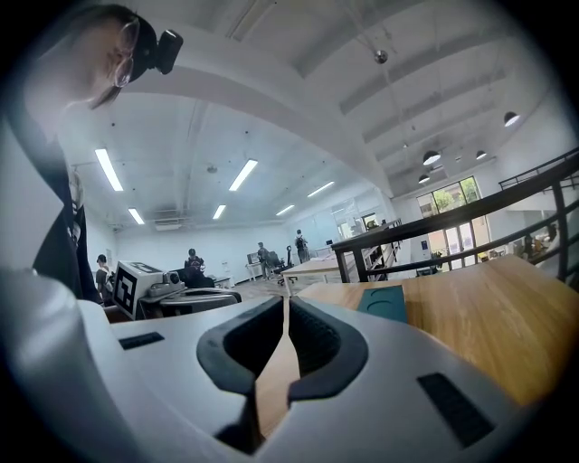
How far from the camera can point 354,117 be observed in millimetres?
2767

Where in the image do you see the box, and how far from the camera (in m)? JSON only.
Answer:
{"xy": [384, 301], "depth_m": 0.362}

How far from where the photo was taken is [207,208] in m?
5.918

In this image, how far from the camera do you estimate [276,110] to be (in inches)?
37.93

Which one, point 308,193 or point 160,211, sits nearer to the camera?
point 160,211

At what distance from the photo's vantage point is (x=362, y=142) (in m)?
3.536

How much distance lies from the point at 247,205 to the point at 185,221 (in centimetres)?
315.9

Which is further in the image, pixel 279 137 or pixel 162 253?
pixel 162 253

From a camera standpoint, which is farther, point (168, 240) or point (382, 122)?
point (168, 240)

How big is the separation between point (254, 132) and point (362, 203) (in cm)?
588.4

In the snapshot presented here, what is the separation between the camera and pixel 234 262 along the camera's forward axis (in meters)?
6.374

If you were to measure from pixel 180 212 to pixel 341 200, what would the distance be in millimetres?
7055

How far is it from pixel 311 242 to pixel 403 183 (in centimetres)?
597.5

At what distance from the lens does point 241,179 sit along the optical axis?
121.09 inches

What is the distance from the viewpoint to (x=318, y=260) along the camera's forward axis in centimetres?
215.0

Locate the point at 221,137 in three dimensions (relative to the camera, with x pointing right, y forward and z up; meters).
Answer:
(-1.520, 2.631, 2.129)

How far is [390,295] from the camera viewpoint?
1.258 ft

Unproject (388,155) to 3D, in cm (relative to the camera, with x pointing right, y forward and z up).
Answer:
(393.9, 420.2, 291.2)
